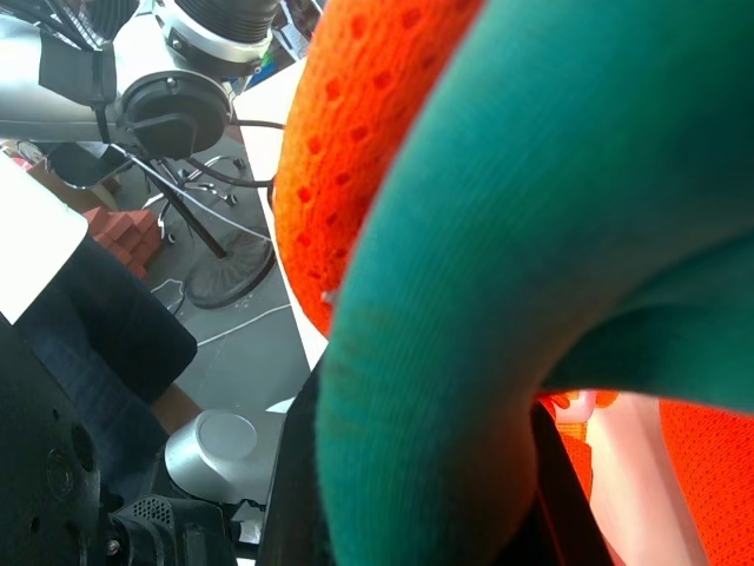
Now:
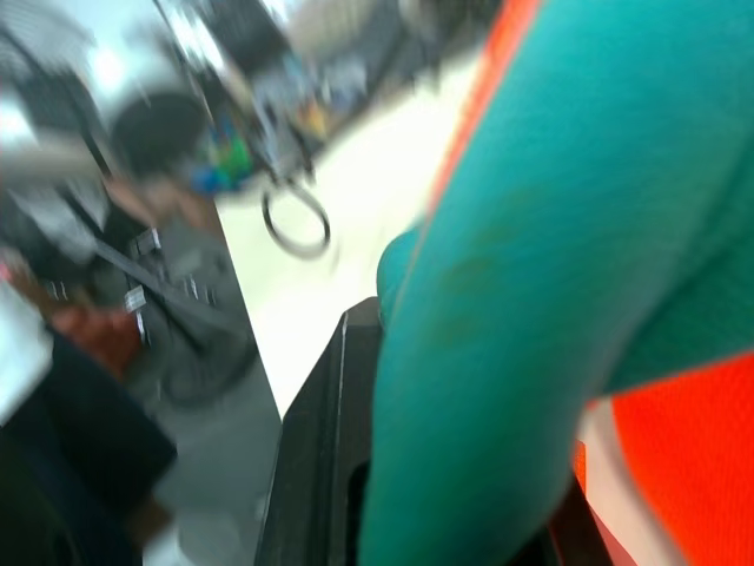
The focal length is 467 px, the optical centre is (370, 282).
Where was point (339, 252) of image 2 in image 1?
hidden
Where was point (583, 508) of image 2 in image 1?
on the gripper
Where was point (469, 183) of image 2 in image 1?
moved
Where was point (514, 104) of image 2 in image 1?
moved
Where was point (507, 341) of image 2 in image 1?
moved
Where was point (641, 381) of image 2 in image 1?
on the gripper
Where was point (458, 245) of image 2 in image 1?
moved
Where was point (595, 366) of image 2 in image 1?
on the gripper
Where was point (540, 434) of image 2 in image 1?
on the gripper
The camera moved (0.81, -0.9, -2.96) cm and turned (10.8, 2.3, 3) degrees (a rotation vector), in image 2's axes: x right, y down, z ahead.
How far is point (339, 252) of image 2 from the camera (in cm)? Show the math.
In image 1: hidden, so can't triangulate
Estimated depth ≈ 46.7 cm
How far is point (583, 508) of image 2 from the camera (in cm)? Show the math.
In image 1: it moves with the camera, so can't triangulate
Estimated depth ≈ 6.5 cm
